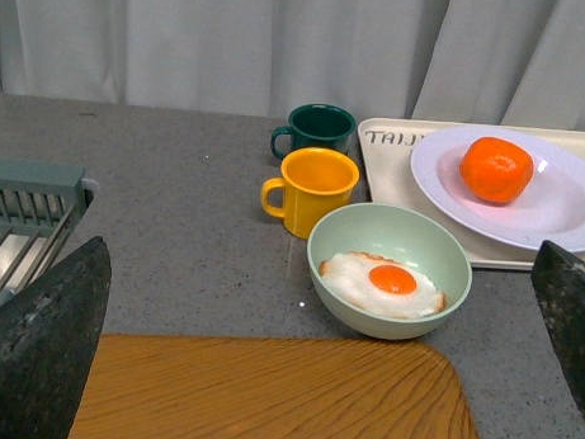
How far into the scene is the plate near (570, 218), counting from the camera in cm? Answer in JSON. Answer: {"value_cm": 55.8}
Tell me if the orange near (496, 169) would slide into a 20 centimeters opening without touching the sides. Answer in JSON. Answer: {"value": true}
